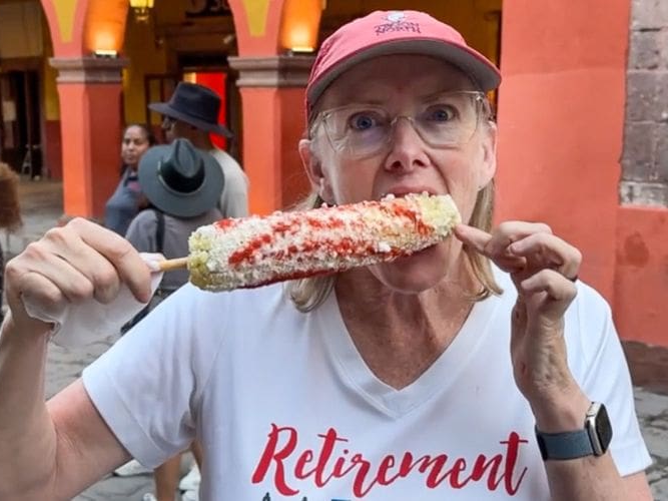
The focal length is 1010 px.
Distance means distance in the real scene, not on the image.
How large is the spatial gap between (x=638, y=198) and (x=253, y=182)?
5245mm

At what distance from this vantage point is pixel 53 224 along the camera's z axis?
13.3 m

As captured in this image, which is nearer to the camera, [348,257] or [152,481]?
[348,257]

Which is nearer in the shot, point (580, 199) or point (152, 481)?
point (152, 481)

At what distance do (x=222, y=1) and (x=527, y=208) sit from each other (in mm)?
10250

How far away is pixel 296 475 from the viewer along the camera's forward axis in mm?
1711

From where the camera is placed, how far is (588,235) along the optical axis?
7.76 metres

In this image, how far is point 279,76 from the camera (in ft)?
36.7

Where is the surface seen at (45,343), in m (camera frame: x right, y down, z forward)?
(-0.47, 0.15, 1.64)

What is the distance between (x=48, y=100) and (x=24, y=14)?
1.80 m

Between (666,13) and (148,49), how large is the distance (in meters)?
13.4

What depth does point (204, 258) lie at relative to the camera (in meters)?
1.65

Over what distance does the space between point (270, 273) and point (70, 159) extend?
12.2m

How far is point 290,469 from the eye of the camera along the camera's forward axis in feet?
5.64

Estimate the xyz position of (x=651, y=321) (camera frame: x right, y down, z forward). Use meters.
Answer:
(2.35, 0.52, 7.41)

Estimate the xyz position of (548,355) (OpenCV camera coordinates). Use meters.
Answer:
(0.36, 0.18, 1.70)

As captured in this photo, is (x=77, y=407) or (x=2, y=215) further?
(x=2, y=215)

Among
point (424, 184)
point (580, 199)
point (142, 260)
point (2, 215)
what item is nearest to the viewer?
point (142, 260)

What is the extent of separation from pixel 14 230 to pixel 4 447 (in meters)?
2.85

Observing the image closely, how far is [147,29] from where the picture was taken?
19.0 metres

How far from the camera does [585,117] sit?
302 inches

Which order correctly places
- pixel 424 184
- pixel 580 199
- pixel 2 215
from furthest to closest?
1. pixel 580 199
2. pixel 2 215
3. pixel 424 184

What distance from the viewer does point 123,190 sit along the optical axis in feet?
16.7
